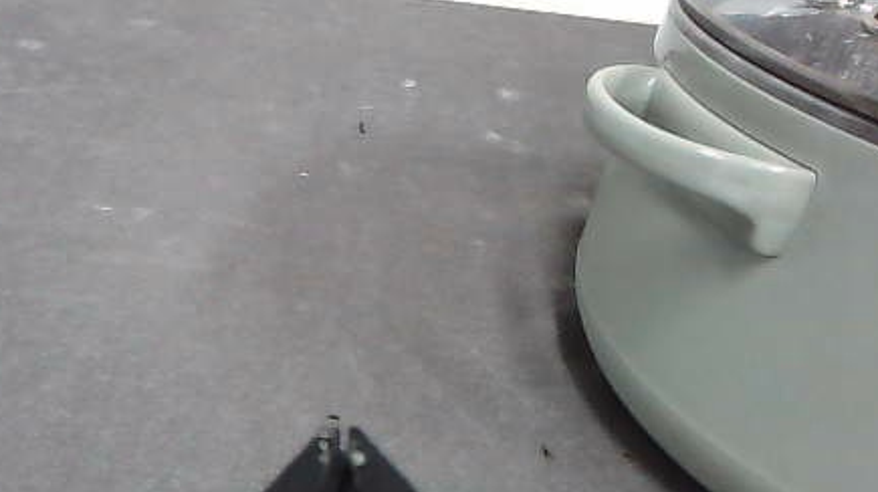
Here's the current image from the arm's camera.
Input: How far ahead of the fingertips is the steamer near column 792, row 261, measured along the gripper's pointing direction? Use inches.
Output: 4 inches
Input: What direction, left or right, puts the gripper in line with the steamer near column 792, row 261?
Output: right
